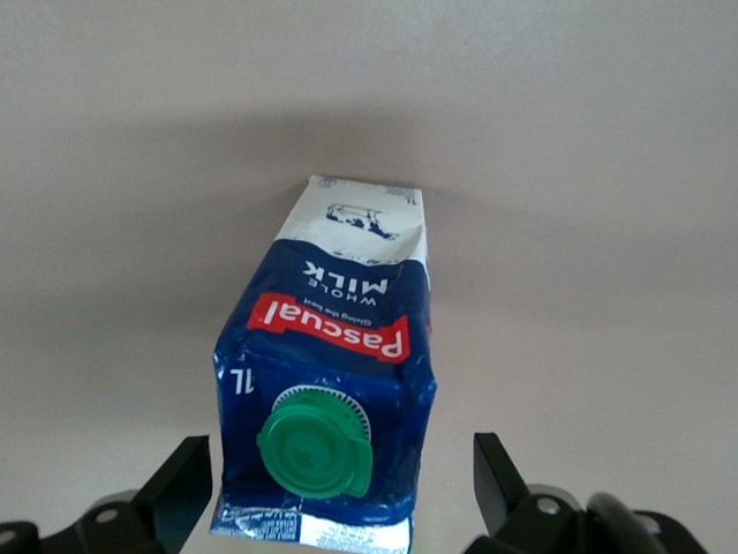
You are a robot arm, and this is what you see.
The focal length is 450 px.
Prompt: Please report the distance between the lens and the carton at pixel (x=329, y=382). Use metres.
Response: 0.132

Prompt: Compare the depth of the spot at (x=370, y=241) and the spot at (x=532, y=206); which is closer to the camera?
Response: spot at (x=370, y=241)

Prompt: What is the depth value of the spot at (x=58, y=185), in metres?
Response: 0.304

